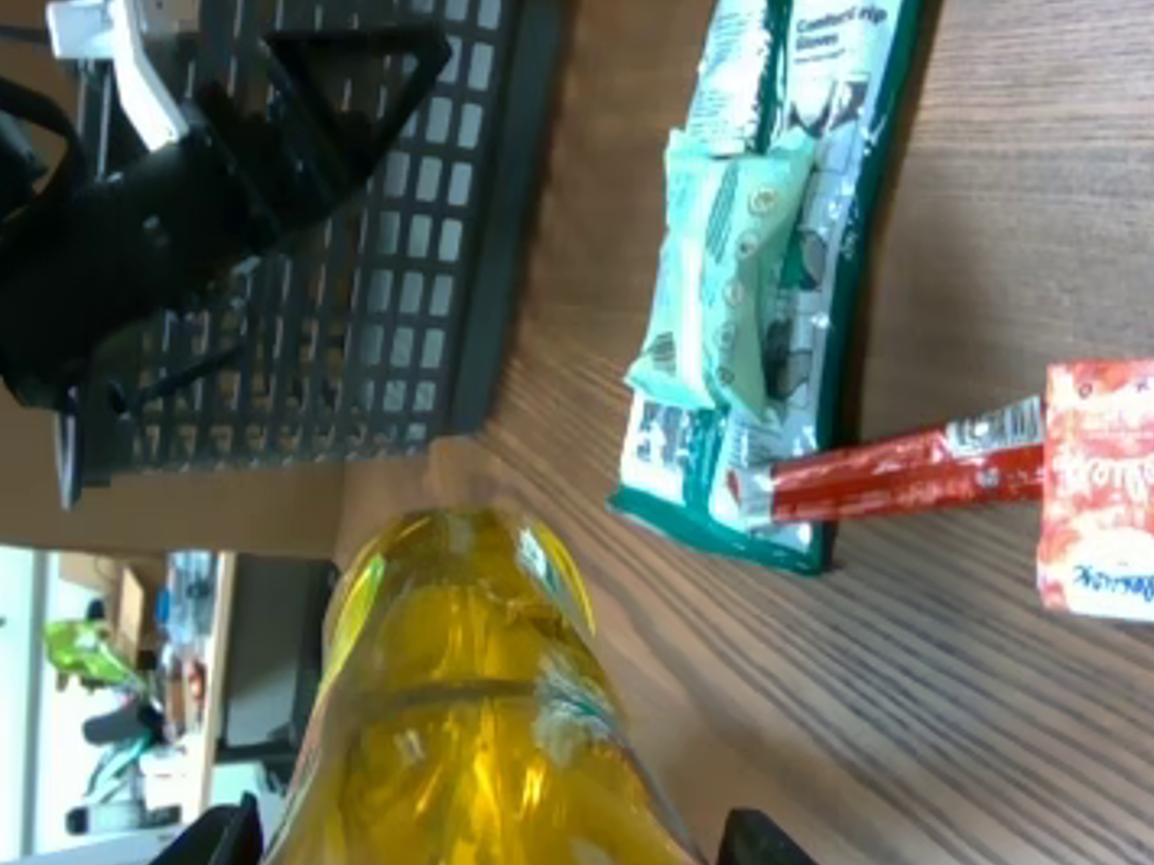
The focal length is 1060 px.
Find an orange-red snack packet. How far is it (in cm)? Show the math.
Pixel: (1132, 411)
Edges: (1131, 621), (1142, 361)
Size in pixels = √((1142 − 1131)² + (621 − 361)²) = 260 px
True size ≈ 7.2 cm
Distance = focal length × true size / size in pixels = 1060 × 7.2 / 260 = 29.4 cm
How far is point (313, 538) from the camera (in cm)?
104.9
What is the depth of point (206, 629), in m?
2.123
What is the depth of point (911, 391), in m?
0.397
